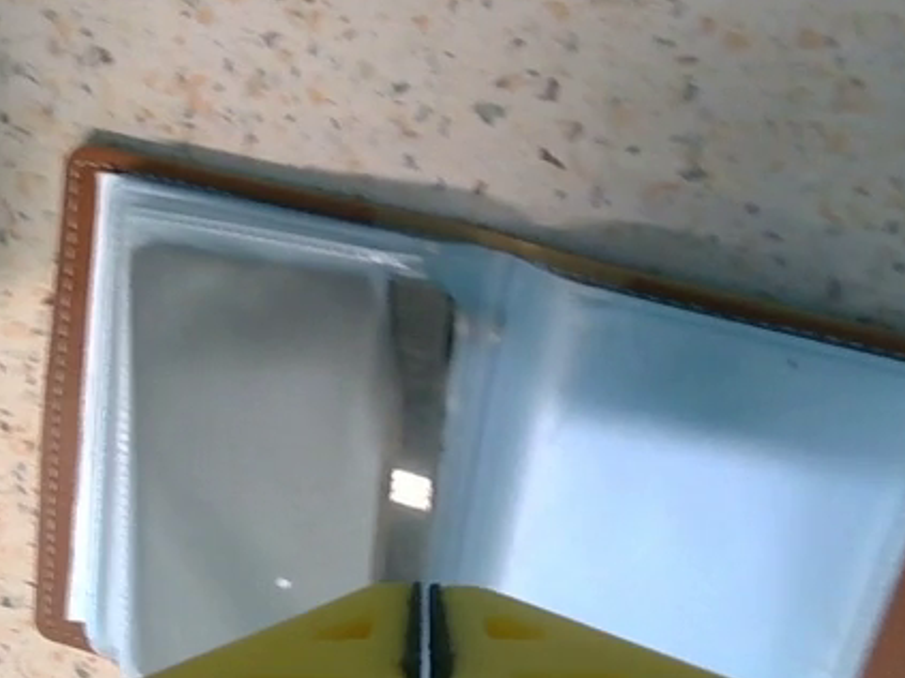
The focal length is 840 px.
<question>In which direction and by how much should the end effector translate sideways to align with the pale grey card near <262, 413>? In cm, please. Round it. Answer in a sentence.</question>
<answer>To be in line with the pale grey card near <262, 413>, the fingertips should slide 3 cm left.</answer>
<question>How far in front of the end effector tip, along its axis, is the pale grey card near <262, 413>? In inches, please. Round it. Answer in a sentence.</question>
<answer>To be level with the pale grey card near <262, 413>, the gripper must still advance 2 in.</answer>
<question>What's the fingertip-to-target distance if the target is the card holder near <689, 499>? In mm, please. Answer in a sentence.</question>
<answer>The separation between the fingertips and the card holder near <689, 499> measures 52 mm.</answer>
